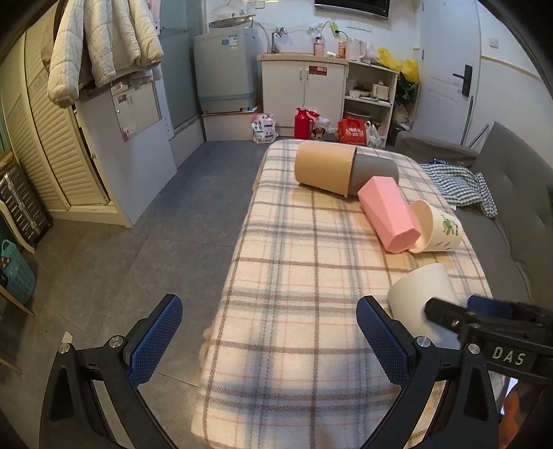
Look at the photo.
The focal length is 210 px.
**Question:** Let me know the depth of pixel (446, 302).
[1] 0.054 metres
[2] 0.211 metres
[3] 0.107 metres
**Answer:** [3] 0.107 metres

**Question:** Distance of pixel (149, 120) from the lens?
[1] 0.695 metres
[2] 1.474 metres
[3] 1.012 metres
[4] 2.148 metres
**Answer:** [3] 1.012 metres

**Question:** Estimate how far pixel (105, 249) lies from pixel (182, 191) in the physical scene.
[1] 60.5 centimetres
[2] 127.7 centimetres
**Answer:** [1] 60.5 centimetres

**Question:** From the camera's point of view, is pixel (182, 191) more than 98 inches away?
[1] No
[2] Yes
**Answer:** [1] No

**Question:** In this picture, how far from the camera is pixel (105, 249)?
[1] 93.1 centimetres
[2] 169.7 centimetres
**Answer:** [1] 93.1 centimetres

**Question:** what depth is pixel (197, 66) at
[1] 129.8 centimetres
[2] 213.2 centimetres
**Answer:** [1] 129.8 centimetres

